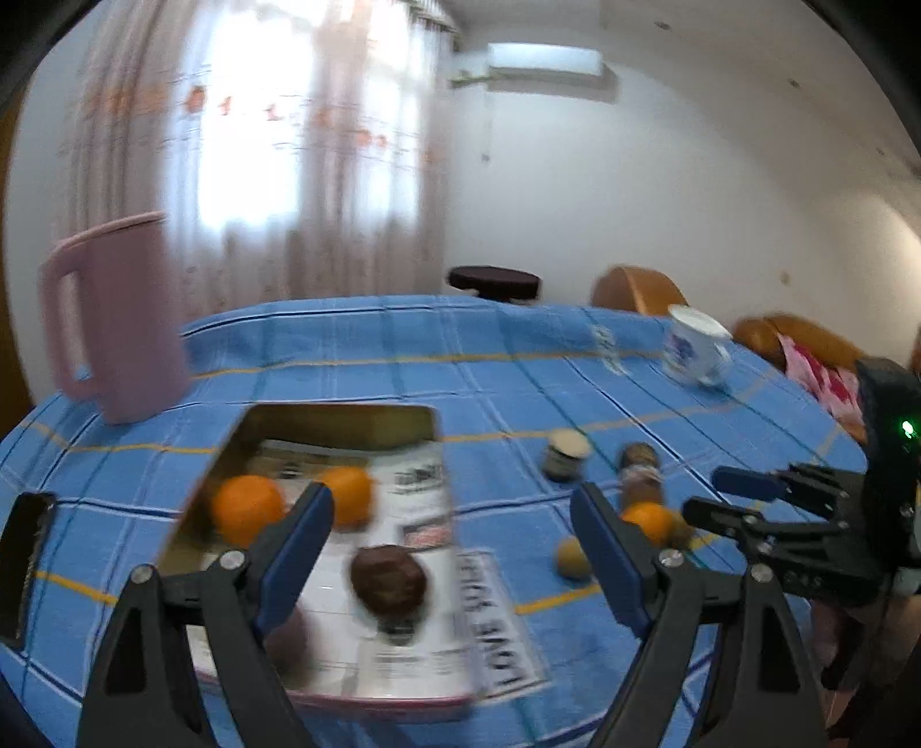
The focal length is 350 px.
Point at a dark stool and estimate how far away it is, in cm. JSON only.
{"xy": [497, 284], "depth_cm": 204.1}
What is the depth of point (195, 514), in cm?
15.0
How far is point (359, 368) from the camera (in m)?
0.395
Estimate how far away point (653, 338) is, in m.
0.512
